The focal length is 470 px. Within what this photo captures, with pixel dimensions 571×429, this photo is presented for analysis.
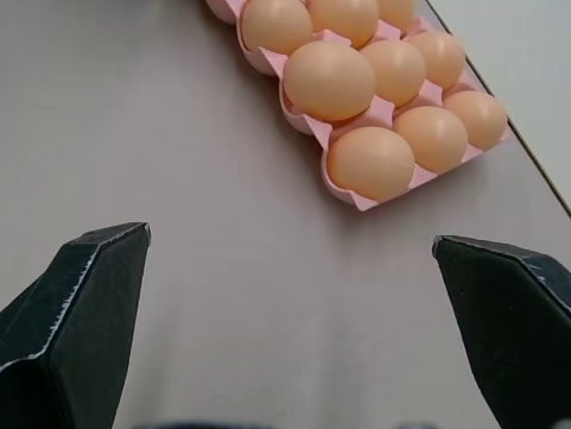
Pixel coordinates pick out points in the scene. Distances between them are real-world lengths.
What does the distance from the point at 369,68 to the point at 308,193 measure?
72 millimetres

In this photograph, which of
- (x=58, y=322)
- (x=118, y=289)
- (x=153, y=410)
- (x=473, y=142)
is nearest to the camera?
(x=58, y=322)

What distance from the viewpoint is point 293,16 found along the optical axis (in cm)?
25.1

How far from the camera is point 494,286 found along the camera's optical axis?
0.082m

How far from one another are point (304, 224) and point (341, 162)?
0.036 metres

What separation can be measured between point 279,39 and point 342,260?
0.394 feet

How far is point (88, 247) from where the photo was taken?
72 millimetres

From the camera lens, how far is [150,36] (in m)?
0.269

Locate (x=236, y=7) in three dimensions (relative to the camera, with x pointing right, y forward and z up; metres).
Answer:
(-0.027, 0.260, 0.115)

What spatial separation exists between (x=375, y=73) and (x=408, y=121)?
0.107 ft

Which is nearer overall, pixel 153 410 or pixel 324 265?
pixel 153 410

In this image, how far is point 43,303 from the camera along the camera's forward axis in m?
0.061

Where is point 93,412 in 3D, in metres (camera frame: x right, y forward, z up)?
(-0.028, 0.067, -0.029)

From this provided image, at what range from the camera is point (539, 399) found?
0.072 m

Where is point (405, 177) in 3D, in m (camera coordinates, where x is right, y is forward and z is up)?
(0.059, 0.234, 0.018)

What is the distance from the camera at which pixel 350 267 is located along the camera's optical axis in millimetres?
237

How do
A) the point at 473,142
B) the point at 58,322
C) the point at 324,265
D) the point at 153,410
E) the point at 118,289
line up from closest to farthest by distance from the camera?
the point at 58,322 < the point at 118,289 < the point at 153,410 < the point at 324,265 < the point at 473,142

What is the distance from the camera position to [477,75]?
0.364 metres

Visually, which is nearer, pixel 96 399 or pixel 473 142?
pixel 96 399

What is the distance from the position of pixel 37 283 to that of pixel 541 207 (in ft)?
1.050

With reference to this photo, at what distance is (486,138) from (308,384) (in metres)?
0.177

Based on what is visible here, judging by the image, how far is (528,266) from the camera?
0.074m

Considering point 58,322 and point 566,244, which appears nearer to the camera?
point 58,322
